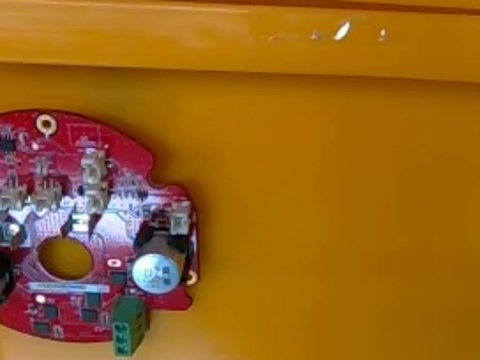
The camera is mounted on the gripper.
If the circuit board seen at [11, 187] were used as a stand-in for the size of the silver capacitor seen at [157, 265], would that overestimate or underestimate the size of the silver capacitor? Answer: Overestimate.
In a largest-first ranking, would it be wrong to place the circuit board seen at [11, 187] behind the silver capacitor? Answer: Yes.
